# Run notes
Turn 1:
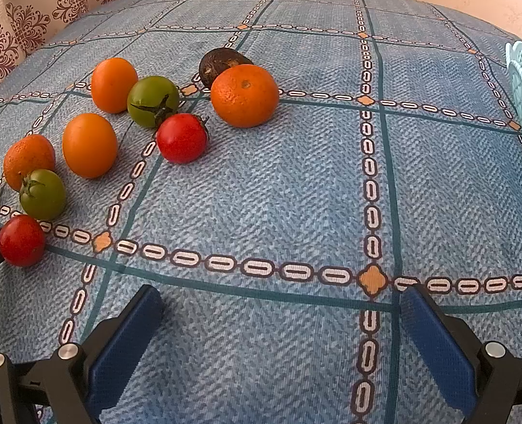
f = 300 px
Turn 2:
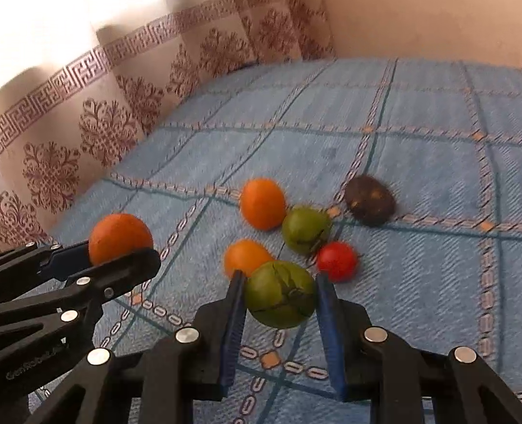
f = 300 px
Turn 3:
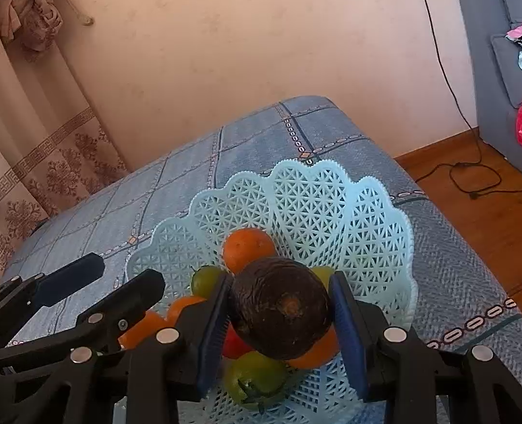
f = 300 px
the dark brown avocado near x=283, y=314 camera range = 10.2 cm
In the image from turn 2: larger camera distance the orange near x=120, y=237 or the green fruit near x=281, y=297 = the orange
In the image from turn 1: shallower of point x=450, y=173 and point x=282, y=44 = point x=450, y=173
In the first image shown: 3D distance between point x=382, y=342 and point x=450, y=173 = 10.4 cm
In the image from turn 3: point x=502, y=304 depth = 12.7 cm
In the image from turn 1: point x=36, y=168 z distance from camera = 13.9 cm
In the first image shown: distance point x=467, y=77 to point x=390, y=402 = 26.5 cm
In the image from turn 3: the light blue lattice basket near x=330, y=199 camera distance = 20.5 cm
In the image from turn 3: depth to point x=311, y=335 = 10.2 cm
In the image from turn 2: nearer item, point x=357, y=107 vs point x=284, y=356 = point x=284, y=356
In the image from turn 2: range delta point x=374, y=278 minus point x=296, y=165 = -11.1 cm
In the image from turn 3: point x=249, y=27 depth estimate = 97.8 cm
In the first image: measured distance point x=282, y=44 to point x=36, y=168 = 22.5 cm
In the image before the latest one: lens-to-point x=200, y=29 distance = 59.9 cm
